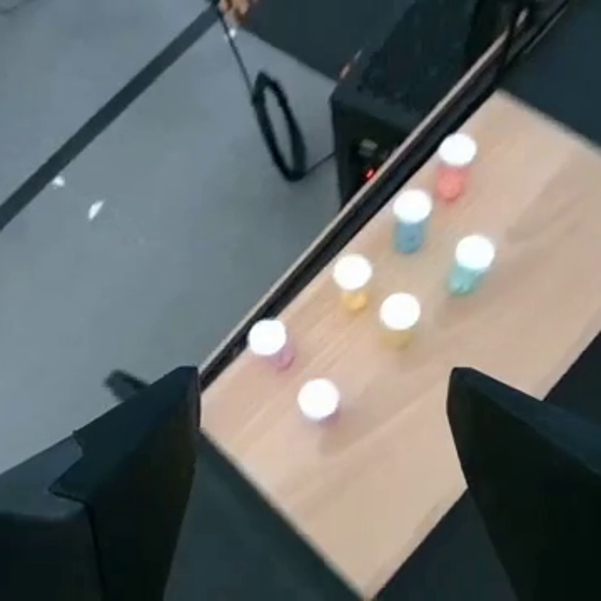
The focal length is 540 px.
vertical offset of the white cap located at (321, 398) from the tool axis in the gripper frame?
130 mm down.
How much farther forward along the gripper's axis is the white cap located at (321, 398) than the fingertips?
Approximately 229 mm.
